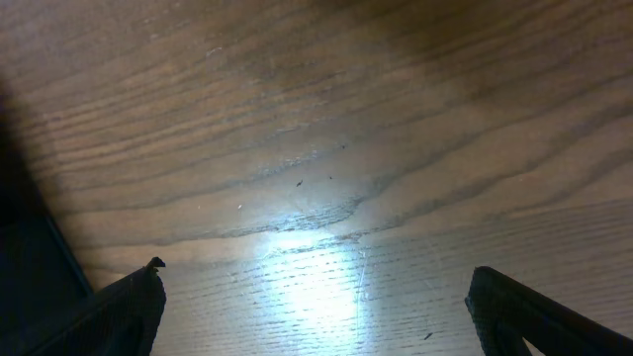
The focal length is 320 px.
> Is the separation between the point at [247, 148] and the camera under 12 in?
yes
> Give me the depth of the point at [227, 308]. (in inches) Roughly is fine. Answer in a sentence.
The estimated depth of the point at [227, 308] from the camera is 8 in.
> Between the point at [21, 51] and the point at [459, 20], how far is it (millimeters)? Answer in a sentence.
Taking depth into account, the point at [459, 20] and the point at [21, 51] are 232 mm apart.
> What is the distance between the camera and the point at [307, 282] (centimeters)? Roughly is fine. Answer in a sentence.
The z-distance from the camera to the point at [307, 282] is 19 cm.
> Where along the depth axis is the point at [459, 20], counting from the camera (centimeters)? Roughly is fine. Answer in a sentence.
From the viewpoint of this photo, the point at [459, 20] is 14 cm away.
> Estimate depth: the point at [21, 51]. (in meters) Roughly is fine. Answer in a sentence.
The point at [21, 51] sits 0.18 m from the camera.
